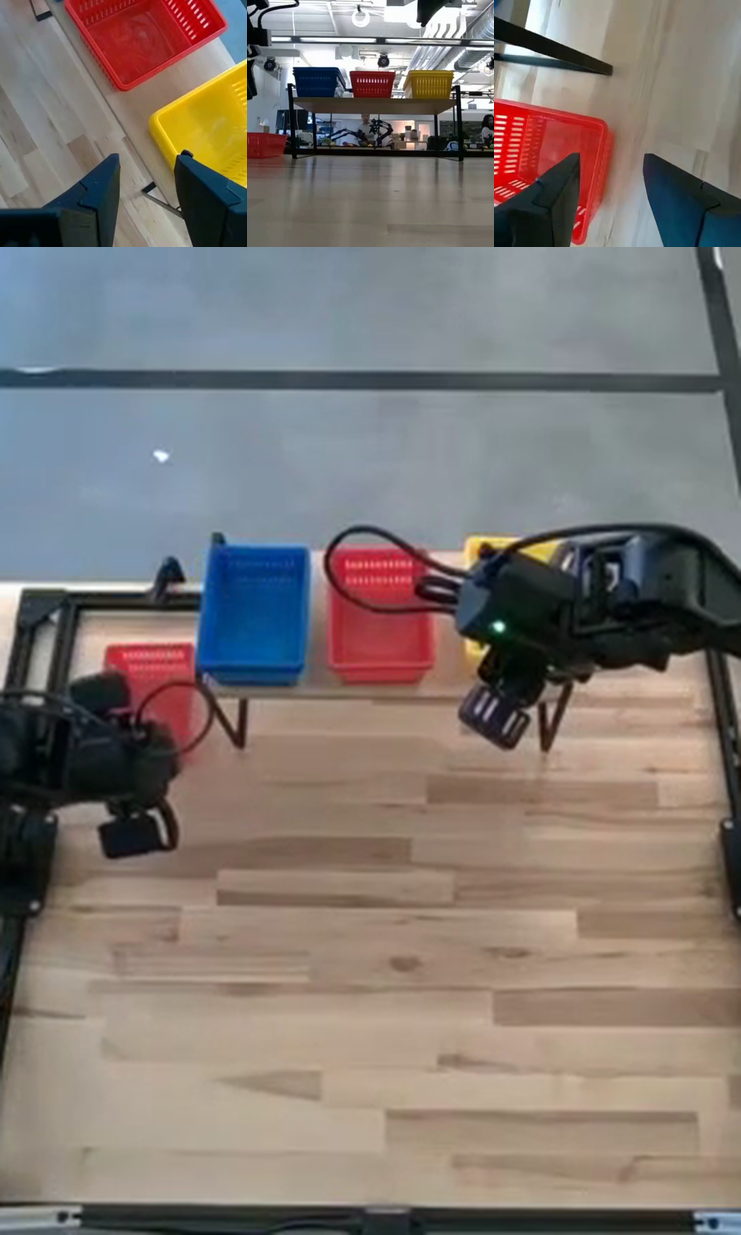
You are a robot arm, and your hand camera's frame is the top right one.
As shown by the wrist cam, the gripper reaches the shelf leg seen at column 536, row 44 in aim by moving up.
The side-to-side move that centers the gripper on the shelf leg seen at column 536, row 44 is 5 cm to the left.
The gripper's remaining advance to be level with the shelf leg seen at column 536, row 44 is 5 cm.
